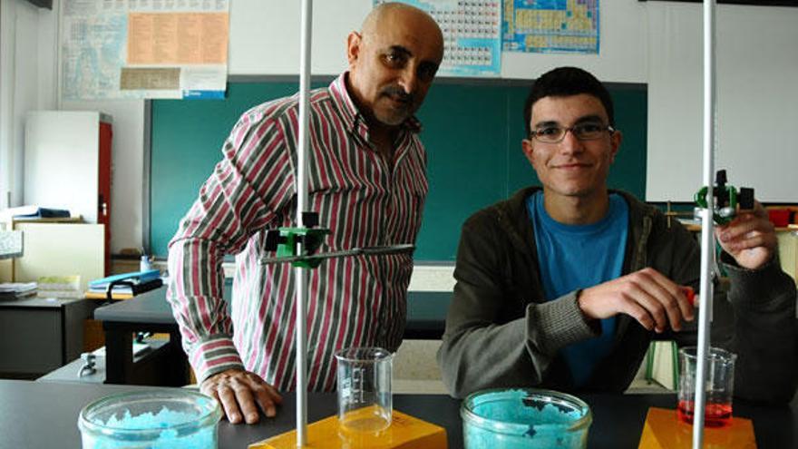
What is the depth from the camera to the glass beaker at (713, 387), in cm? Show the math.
Edges: (711, 347), (711, 427)
True span across the line of sight ≈ 11.8 cm
Apparent span = 427 − 347 = 80 px
Focal length ≈ 610 px
Depth = focal length × true span ÷ apparent span = 610 × 11.8 ÷ 80 = 90.0 cm
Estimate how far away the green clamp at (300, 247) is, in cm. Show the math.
Edges: (266, 233), (327, 233)
True span across the line of sight ≈ 6.9 cm
Apparent span = 327 − 266 = 61 px
Depth = focal length × true span ÷ apparent span = 610 × 6.9 ÷ 61 = 69.0 cm
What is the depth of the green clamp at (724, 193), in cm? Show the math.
Edges: (694, 196), (754, 196)
True span across the line of sight ≈ 6.3 cm
Apparent span = 754 − 694 = 60 px
Depth = focal length × true span ÷ apparent span = 610 × 6.3 ÷ 60 = 64.0 cm
